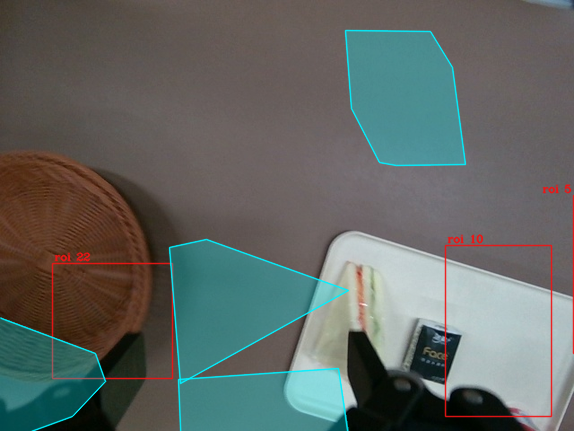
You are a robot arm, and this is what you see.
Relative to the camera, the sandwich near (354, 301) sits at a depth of 469 mm.
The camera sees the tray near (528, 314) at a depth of 463 mm.
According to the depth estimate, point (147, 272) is 424 mm from the camera.
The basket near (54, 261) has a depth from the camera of 465 mm.
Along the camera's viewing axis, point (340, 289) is 468 mm out.
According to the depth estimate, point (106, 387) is 114 mm from the camera.
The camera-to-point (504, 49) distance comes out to 436 mm.
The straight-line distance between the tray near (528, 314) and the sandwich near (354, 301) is 234 mm.
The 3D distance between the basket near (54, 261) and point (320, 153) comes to 385 mm.
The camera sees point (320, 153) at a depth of 455 mm.
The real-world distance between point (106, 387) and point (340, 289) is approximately 379 mm.
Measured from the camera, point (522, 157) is 447 mm away.
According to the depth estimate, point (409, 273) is 463 mm from the camera.
